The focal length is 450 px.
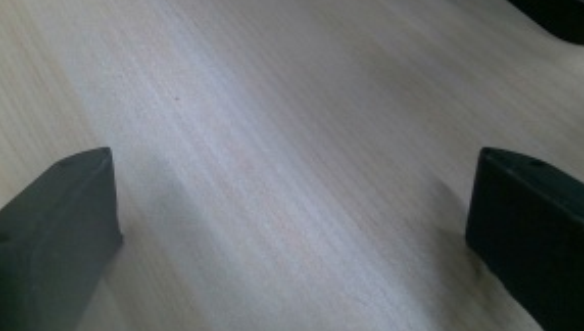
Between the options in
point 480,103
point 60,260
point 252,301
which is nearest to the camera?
point 60,260

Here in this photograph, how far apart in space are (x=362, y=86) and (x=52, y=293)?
0.297 feet

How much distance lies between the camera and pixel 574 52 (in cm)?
13.3

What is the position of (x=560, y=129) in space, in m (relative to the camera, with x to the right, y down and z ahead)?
(0.069, -0.009, 0.121)

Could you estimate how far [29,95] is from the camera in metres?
0.115

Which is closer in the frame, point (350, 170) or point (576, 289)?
point (576, 289)

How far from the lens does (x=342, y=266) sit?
0.101 m

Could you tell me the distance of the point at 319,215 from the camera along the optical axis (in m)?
0.106

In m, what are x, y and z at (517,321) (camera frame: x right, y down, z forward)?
(0.047, 0.033, 0.098)

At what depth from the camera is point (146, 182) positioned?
0.349ft

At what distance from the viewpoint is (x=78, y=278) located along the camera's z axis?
73mm

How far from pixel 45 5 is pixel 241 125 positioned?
0.077 m

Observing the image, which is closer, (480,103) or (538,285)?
(538,285)

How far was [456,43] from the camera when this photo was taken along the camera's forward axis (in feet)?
0.433

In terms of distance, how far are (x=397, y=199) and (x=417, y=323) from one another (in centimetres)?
2.8

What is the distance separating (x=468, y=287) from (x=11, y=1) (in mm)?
152

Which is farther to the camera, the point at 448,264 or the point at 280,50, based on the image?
the point at 280,50

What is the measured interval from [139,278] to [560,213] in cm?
8.0

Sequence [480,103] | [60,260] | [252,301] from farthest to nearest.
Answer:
[480,103], [252,301], [60,260]

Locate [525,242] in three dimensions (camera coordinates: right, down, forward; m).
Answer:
(0.038, 0.013, 0.077)

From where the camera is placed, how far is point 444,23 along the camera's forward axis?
13.5 centimetres

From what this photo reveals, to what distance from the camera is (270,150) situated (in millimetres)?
113
